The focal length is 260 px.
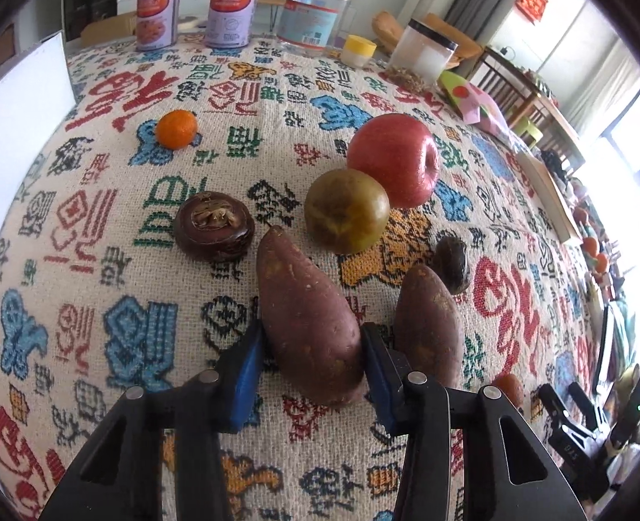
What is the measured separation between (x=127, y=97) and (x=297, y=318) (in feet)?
0.879

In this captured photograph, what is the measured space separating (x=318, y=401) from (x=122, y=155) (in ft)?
0.676

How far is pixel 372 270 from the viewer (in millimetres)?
160

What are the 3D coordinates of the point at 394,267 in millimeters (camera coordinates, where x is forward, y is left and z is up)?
(167, -50, -4)

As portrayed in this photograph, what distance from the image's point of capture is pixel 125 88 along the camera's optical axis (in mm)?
170

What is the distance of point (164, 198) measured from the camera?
138 millimetres

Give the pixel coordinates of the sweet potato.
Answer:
[306,319]

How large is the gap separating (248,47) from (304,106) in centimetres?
16.7

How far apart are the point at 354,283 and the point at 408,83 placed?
1.150ft

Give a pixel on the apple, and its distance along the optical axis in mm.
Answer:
(394, 159), 139 mm

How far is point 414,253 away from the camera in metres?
0.177

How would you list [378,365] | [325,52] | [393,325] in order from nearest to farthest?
[378,365], [393,325], [325,52]

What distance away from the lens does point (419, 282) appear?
131mm

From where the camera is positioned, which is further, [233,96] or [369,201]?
[233,96]

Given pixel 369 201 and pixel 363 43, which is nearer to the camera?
pixel 369 201

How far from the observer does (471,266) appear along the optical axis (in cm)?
19.3

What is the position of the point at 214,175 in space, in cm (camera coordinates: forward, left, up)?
(15.6, 7.0, 5.6)

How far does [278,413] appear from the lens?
109mm

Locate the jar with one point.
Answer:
[312, 15]

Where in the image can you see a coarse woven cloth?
[272,108]

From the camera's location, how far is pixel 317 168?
0.604 ft
